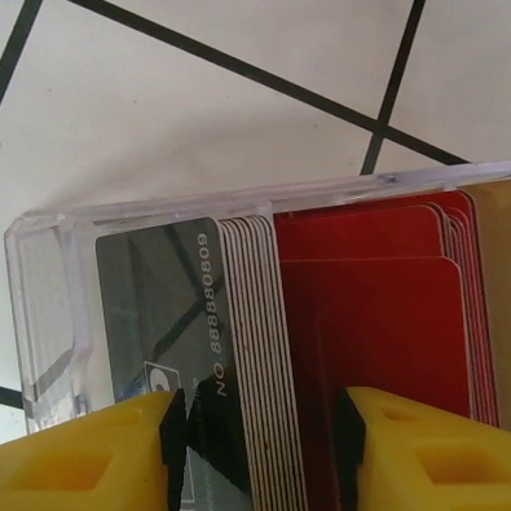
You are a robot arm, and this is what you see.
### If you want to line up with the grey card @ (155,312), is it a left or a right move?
left

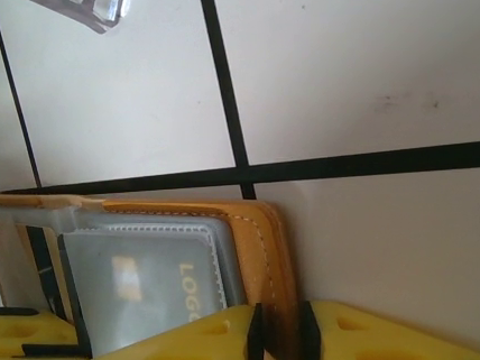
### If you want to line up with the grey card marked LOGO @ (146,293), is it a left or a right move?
left

